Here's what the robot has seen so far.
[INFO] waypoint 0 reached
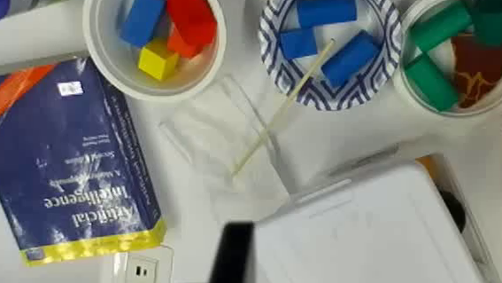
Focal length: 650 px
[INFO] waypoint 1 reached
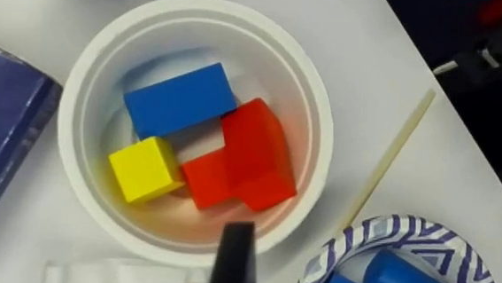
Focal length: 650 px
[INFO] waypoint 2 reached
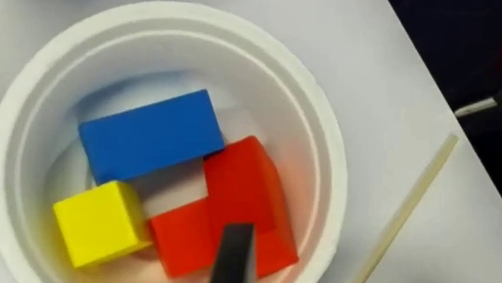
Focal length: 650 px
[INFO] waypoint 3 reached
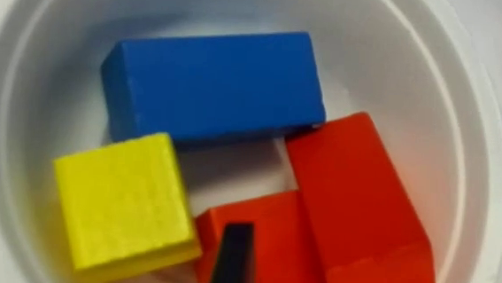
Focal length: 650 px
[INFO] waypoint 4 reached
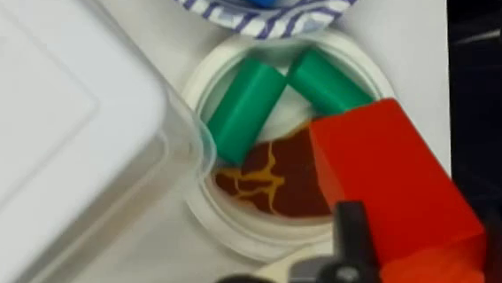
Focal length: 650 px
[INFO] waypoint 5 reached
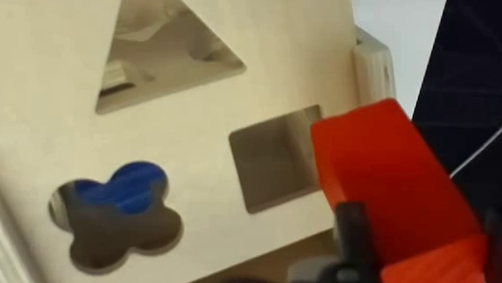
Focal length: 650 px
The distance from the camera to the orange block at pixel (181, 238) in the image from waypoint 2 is 30.1cm.
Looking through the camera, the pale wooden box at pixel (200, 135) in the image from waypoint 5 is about 21.8cm away.
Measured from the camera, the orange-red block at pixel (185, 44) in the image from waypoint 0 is 71.0cm away.
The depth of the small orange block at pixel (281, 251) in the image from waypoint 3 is 18.3cm.
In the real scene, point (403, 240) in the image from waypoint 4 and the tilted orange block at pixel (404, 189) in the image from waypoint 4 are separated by 1.9cm, point to point.
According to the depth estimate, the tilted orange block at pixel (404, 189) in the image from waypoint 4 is 16.8cm from the camera.
